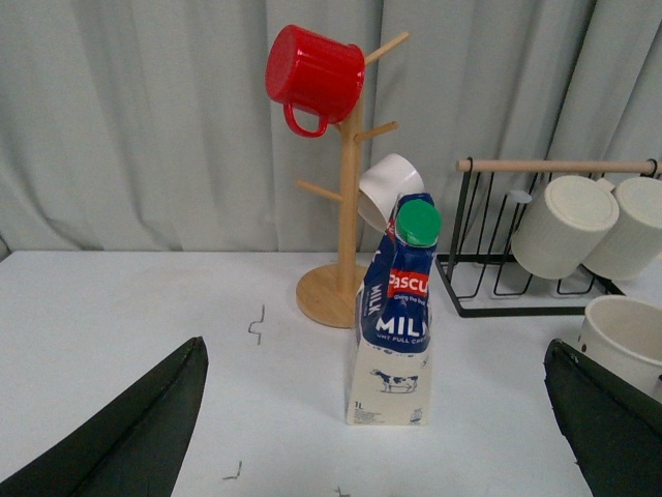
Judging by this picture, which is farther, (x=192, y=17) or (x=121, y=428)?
(x=192, y=17)

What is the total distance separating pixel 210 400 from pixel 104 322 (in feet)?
0.64

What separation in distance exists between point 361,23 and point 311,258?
324mm

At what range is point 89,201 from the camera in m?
0.57

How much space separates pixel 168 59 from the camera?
45.8 cm

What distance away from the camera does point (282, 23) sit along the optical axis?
1.469ft

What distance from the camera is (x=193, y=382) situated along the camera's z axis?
0.09 m

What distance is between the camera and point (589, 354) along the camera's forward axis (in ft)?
1.23

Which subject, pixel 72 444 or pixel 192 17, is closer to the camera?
pixel 72 444

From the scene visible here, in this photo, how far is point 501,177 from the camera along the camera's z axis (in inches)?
20.87

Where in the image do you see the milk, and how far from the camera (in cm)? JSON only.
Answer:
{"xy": [394, 315], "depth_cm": 30.8}

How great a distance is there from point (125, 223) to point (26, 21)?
259 mm

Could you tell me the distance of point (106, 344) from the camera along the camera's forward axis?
467 millimetres

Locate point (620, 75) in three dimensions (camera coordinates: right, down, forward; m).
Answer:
(0.336, -0.209, 0.475)

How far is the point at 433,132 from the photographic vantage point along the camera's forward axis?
0.52 m

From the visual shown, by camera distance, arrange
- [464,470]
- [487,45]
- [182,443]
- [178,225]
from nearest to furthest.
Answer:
1. [182,443]
2. [464,470]
3. [487,45]
4. [178,225]

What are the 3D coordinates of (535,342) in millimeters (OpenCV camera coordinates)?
(239, 102, 480)

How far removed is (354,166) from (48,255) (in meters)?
0.51
